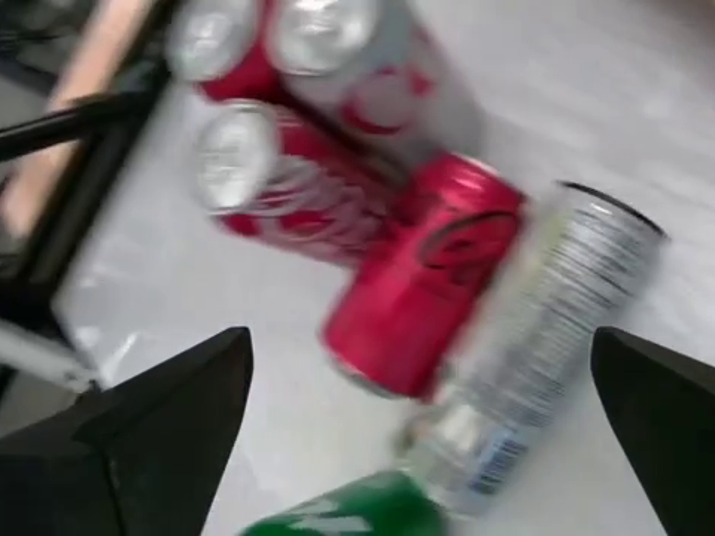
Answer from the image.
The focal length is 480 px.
Query: So how far is the surface at [592, 160] from the surface at [541, 337]?
[A] 11.1 cm
[B] 22.8 cm
[C] 46.9 cm
Result: A
Query: Estimate how far the surface at [483, 457] lies from the surface at [639, 94] in the physical scene.
[A] 9.1 cm
[B] 19.8 cm
Result: B
Query: Give me the depth of the surface at [483, 457].
[A] 39.9 cm
[B] 20.8 cm
Result: B
Query: From the camera, how far is the surface at [541, 337]?
[A] 20.0 cm
[B] 10.9 cm
Result: A
Query: For this image, determine the depth of the surface at [592, 160].
[A] 25.1 cm
[B] 8.7 cm
[C] 14.8 cm
Result: A
Query: How far is the surface at [639, 94] from where the picture was taken?
[A] 24.4 cm
[B] 15.9 cm
[C] 6.8 cm
[D] 10.4 cm
Result: A
Query: Camera-to-surface at [685, 213] range?
[A] 22.5 cm
[B] 42.0 cm
Result: A
